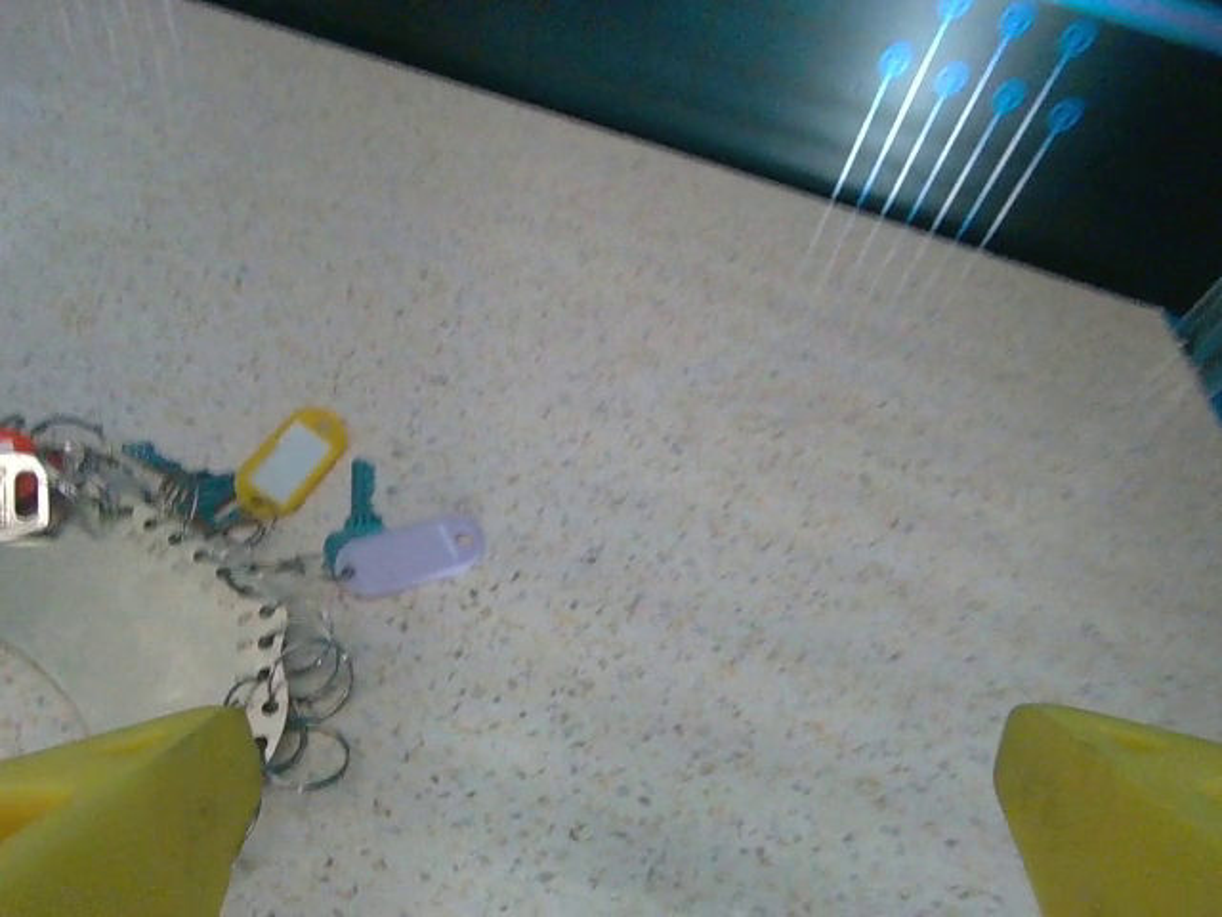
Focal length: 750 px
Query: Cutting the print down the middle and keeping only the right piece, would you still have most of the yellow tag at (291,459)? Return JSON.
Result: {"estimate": "no"}
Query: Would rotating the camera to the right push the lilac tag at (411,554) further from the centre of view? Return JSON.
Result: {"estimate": "yes"}
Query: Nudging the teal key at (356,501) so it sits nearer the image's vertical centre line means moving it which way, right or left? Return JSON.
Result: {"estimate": "right"}
